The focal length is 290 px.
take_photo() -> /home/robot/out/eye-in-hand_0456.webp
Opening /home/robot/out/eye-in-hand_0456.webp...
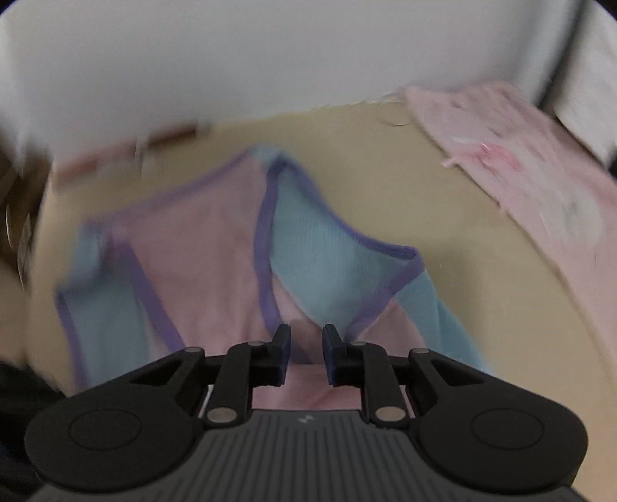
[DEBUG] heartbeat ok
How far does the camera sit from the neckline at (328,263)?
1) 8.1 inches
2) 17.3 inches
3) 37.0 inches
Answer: 1) 8.1 inches
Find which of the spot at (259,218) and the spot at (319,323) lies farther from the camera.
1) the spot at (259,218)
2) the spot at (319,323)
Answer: 1) the spot at (259,218)
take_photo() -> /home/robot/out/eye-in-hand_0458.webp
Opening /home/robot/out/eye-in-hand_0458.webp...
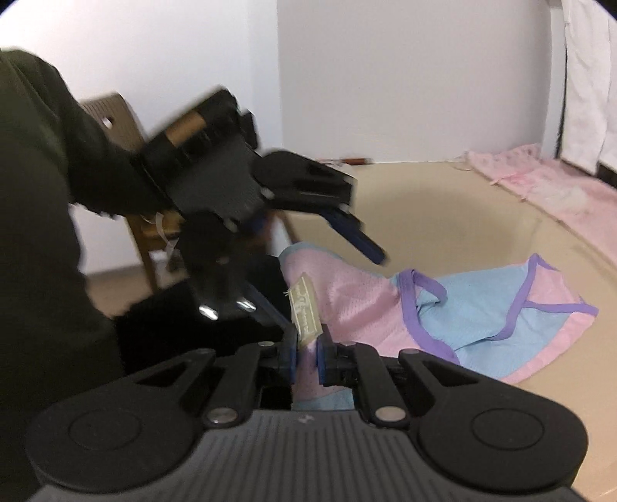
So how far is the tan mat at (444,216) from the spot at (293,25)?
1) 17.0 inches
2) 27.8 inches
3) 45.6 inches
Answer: 1) 17.0 inches
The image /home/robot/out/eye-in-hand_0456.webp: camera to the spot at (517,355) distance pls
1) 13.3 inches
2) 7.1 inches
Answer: 2) 7.1 inches
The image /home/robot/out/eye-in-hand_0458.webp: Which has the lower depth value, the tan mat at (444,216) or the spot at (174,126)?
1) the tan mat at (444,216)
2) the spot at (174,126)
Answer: 2) the spot at (174,126)
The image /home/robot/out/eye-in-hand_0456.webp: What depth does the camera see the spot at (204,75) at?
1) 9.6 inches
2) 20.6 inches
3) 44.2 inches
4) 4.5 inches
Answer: 1) 9.6 inches
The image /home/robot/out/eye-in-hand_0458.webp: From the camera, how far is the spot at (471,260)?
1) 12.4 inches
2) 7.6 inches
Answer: 1) 12.4 inches
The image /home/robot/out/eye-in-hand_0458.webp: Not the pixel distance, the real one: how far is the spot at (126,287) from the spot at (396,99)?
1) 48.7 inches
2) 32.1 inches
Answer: 1) 48.7 inches
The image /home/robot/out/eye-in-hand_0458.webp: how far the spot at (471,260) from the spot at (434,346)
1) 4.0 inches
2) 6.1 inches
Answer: 2) 6.1 inches
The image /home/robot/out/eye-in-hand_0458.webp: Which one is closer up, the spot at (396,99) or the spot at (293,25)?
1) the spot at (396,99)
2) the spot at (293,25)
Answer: 2) the spot at (293,25)
